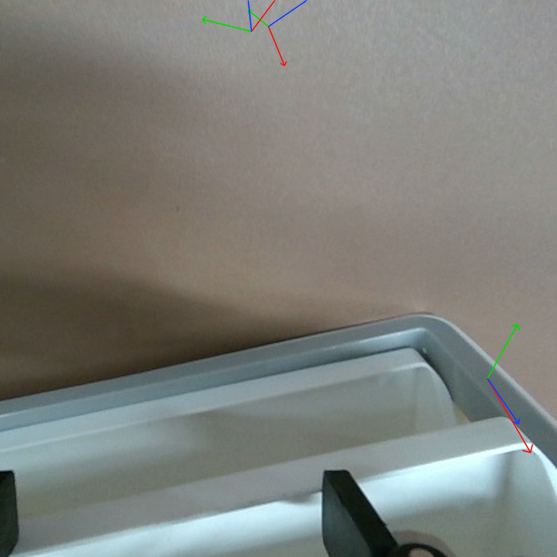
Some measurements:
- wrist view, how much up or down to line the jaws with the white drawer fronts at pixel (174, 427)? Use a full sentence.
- The vertical component of the white drawer fronts at pixel (174, 427)'s offset from the gripper axis, in the wrist image, is 0.3cm up.
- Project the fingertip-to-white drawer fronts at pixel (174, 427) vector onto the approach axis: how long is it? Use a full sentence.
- The fingertips would come level with the white drawer fronts at pixel (174, 427) after a forward move of 3.8cm.
